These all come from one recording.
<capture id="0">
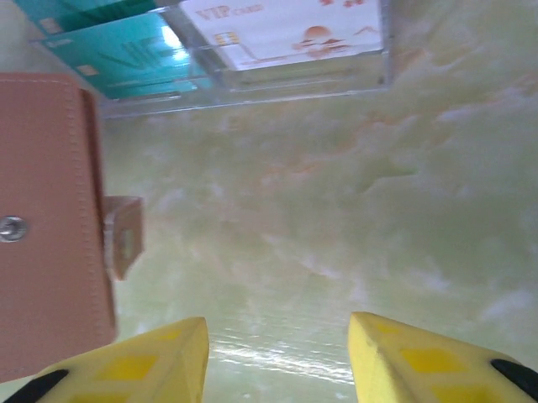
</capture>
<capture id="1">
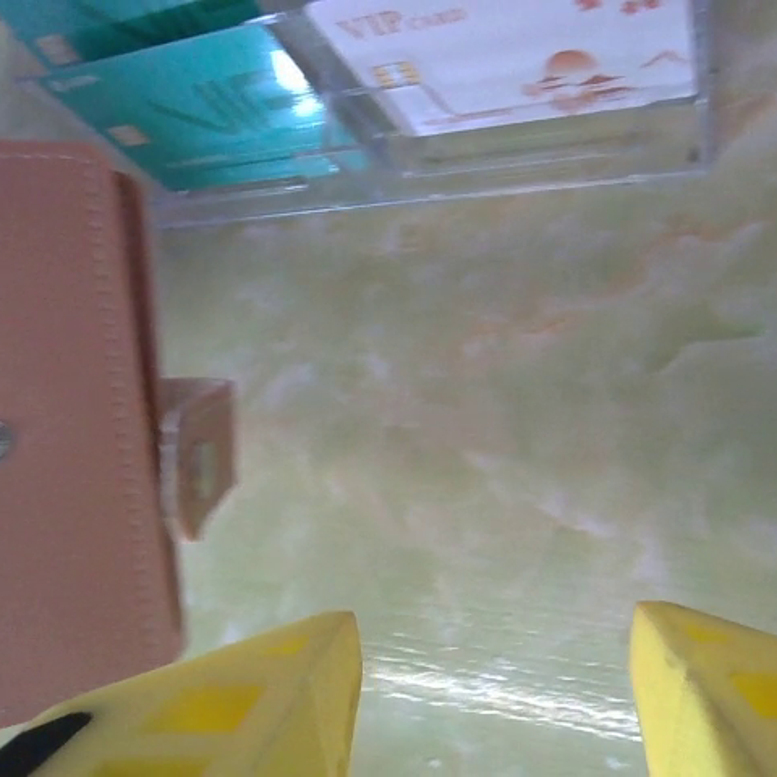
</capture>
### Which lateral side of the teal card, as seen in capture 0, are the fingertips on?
right

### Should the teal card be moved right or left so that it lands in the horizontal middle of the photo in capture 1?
right

